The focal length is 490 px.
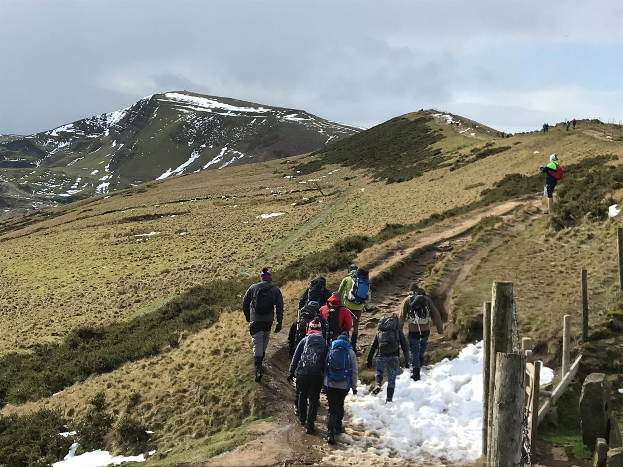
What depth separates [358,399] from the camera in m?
10.9

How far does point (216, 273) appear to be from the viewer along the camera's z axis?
31.7m

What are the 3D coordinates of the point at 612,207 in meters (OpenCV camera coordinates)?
(11.51, -0.98, 18.58)

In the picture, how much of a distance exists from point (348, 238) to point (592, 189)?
41.4ft

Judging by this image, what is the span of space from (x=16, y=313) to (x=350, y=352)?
2884 centimetres

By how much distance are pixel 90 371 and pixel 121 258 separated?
25.6m

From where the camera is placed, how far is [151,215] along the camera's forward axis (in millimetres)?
60875

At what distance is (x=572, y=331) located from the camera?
36.6 ft

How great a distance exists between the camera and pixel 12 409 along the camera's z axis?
15570mm

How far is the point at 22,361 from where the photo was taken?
2058 cm

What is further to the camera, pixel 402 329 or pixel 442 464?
pixel 402 329

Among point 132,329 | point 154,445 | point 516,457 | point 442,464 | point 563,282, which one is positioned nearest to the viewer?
point 516,457

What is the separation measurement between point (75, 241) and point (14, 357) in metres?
32.4

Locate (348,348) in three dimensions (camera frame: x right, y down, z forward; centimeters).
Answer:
(68, 212, 891)

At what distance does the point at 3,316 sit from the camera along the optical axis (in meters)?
30.1

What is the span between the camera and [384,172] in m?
67.0

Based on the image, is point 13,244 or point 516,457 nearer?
point 516,457

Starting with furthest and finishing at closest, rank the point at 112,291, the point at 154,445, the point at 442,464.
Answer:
1. the point at 112,291
2. the point at 154,445
3. the point at 442,464

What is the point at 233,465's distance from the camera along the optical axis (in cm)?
817

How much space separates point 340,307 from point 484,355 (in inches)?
142

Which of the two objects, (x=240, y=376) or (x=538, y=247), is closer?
(x=240, y=376)

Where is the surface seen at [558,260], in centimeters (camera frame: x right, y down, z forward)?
(827, 90, 1627)

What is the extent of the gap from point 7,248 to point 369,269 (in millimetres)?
53300
